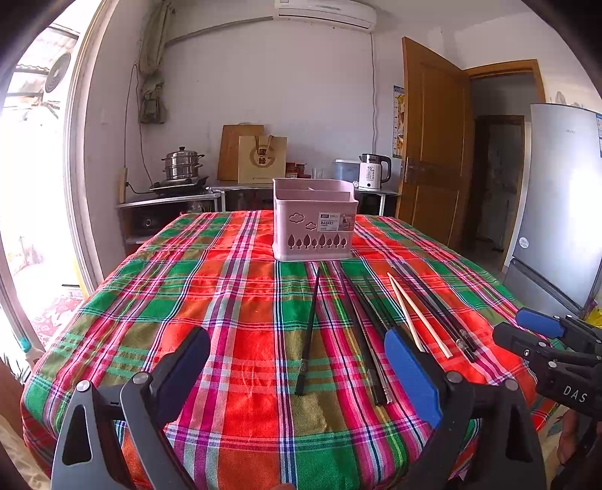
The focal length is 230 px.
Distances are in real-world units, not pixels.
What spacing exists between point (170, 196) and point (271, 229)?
3.165 feet

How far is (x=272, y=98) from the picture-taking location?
1414mm

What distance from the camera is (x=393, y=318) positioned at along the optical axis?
273 mm

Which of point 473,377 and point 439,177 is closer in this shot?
point 473,377

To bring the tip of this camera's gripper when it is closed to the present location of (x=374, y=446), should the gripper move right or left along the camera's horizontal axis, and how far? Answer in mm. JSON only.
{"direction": "right", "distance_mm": 56}

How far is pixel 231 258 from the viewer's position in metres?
0.400

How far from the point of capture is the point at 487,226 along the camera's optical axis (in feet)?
8.877

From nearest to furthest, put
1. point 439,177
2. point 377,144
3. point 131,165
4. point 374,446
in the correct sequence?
point 374,446 < point 131,165 < point 439,177 < point 377,144

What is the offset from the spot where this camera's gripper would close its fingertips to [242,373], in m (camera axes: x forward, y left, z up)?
(0.059, 0.050, -0.064)

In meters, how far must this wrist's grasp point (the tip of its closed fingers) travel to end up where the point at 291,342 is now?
0.113

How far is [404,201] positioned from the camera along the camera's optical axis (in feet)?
4.663

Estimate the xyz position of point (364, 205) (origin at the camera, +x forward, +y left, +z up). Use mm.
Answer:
(1743, -526, 462)

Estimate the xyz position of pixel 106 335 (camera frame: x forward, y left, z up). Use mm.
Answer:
(199, 233, -87)

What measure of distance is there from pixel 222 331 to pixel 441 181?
1798 millimetres

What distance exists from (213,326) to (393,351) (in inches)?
7.99

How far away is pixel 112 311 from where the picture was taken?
0.788ft

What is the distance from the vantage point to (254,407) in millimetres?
156

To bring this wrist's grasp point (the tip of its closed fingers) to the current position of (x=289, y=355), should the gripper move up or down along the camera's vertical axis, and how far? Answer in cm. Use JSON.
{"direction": "down", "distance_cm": 5.5}

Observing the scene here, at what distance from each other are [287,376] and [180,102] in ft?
6.420

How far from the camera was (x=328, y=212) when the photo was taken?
0.387m

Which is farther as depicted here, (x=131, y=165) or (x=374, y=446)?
(x=131, y=165)

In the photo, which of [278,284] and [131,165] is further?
[131,165]

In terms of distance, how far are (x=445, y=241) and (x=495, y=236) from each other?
2.274 meters

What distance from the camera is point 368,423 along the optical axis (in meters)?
0.143

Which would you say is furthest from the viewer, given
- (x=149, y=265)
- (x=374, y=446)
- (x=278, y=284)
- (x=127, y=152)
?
(x=127, y=152)

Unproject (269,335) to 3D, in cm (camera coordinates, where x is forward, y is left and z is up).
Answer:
(24.1, 3.1, -7.7)

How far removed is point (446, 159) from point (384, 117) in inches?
24.35
